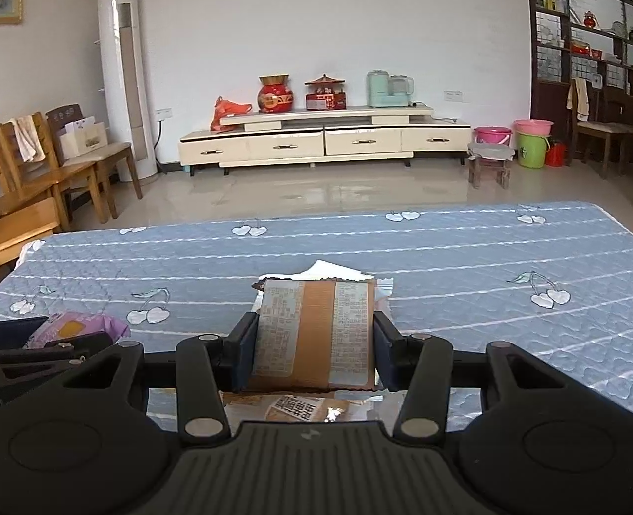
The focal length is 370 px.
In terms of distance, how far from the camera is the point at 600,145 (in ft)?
7.58

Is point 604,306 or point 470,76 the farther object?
point 470,76

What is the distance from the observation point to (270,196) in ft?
7.07

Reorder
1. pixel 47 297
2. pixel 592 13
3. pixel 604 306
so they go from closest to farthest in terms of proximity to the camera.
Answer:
pixel 604 306
pixel 47 297
pixel 592 13

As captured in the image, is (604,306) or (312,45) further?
(312,45)

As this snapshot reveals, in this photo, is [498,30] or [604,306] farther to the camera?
[498,30]

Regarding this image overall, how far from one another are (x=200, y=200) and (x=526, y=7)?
2748 mm

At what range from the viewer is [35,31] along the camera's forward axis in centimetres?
140.3

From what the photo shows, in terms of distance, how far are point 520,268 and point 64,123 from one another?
7.779ft

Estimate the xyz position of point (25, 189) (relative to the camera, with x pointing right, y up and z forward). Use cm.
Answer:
(-146.7, 32.2, 142.7)

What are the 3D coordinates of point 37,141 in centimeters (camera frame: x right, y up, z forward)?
(-155.8, 62.4, 156.9)

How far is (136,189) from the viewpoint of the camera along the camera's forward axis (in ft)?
7.20

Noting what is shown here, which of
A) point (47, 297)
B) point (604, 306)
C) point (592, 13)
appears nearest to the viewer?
point (604, 306)

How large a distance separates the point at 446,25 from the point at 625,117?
1.82m

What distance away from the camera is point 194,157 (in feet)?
8.30

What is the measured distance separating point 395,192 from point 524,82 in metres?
1.49

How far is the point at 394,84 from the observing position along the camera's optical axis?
235.0 cm

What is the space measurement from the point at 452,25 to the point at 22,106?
2.83 meters

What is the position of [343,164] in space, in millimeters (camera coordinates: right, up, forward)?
(193, 668, 2627)

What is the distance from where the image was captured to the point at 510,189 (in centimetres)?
199.3

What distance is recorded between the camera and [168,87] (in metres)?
2.42

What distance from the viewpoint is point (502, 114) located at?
2442 millimetres

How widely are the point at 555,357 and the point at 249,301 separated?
0.37 metres
